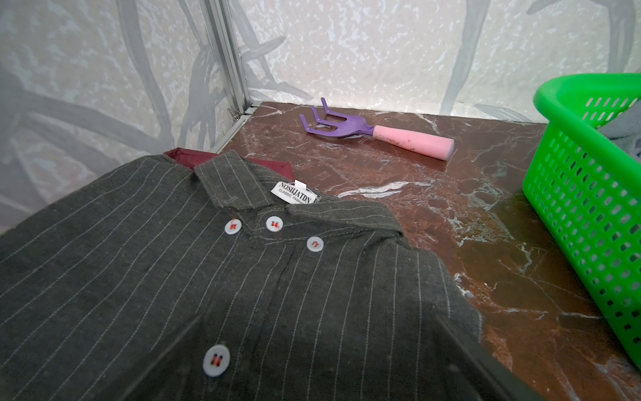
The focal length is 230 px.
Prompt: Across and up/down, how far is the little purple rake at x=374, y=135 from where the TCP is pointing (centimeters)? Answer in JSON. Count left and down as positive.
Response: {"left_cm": -8.2, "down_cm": -2.1}

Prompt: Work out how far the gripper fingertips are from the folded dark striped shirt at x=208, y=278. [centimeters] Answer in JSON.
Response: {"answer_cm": 7.1}

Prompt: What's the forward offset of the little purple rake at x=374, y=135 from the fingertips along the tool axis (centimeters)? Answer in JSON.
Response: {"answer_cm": 26.1}

